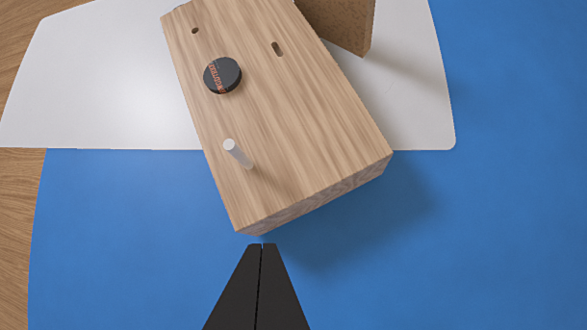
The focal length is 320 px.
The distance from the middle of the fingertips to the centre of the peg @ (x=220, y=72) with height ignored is 12.0 centimetres.
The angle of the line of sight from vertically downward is 17 deg.
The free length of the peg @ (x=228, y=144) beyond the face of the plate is 3.8 centimetres.
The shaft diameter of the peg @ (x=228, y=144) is 0.6 centimetres.
